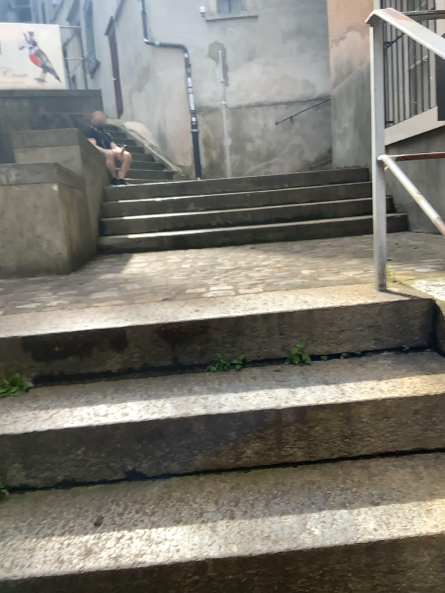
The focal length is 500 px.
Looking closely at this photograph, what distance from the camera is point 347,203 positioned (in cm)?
461

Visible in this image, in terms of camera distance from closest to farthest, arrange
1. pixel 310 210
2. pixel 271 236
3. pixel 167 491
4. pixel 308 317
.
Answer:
pixel 167 491, pixel 308 317, pixel 271 236, pixel 310 210

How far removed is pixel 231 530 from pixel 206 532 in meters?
0.06

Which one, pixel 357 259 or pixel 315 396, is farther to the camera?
pixel 357 259

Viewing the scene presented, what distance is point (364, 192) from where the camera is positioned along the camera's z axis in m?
4.75

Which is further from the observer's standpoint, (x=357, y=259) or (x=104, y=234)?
(x=104, y=234)

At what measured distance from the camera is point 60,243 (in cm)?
296

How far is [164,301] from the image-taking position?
6.00 ft

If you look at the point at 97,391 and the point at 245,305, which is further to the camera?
the point at 245,305

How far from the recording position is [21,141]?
378 cm

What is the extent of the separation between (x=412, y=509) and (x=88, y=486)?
0.79 metres

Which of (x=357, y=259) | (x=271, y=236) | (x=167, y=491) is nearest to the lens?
(x=167, y=491)

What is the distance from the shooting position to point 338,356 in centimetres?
160

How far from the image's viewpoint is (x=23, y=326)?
1594 mm

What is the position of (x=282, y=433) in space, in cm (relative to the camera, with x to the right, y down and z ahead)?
(16, 38, 131)

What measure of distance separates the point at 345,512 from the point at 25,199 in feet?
8.31

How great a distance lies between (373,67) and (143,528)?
157cm

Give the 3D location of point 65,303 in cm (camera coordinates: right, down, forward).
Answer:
(-62, 5, 197)

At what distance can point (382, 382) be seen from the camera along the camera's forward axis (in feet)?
4.50

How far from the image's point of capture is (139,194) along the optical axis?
485 cm

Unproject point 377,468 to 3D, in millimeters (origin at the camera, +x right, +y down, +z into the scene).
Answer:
(401, 456, 1276)

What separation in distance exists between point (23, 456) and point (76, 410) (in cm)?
17

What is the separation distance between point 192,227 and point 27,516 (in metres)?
3.54
